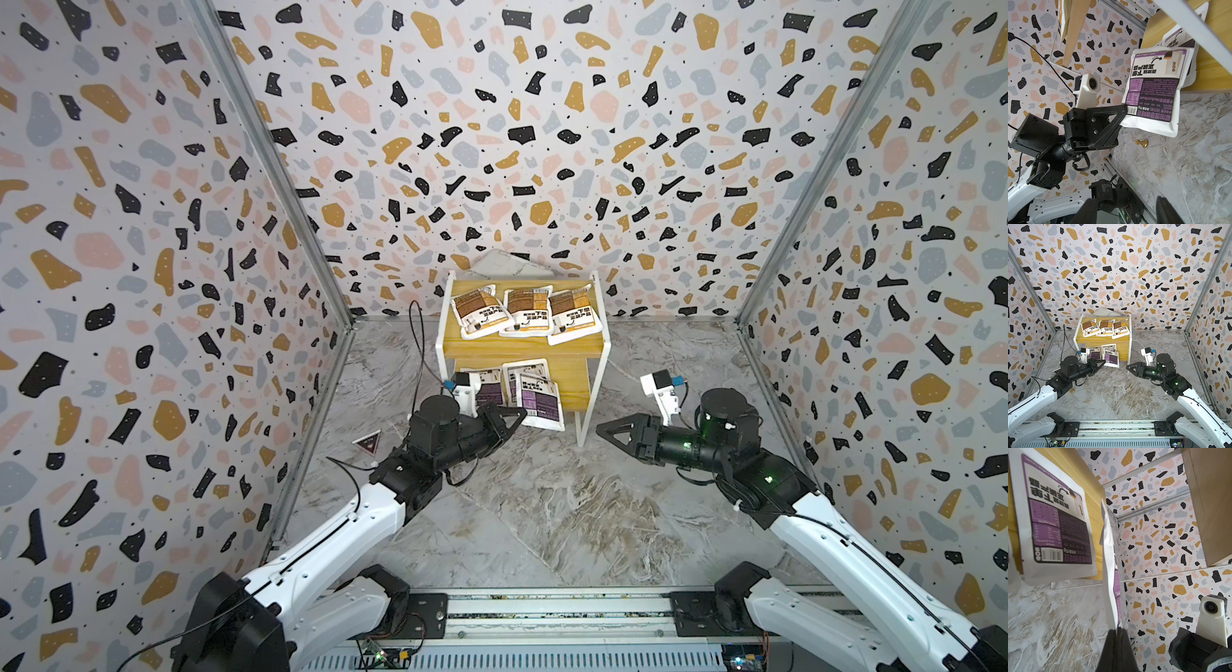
distance from fingertips to the small brass knob located at <1141, 142>?
A: 43 centimeters
B: 176 centimeters
C: 87 centimeters
A: 43 centimeters
